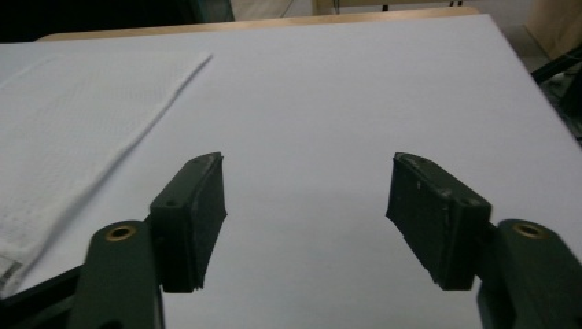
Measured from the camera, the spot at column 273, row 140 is 23.9 centimeters away.
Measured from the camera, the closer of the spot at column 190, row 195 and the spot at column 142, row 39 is the spot at column 190, row 195.
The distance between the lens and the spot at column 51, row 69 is 43.6 centimeters.
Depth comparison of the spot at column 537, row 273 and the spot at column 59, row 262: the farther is the spot at column 59, row 262.
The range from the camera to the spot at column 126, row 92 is 34.0 centimeters.
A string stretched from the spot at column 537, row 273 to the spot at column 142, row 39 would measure 54.6 centimeters.
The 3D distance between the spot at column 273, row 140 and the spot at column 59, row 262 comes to 16.3 centimeters.
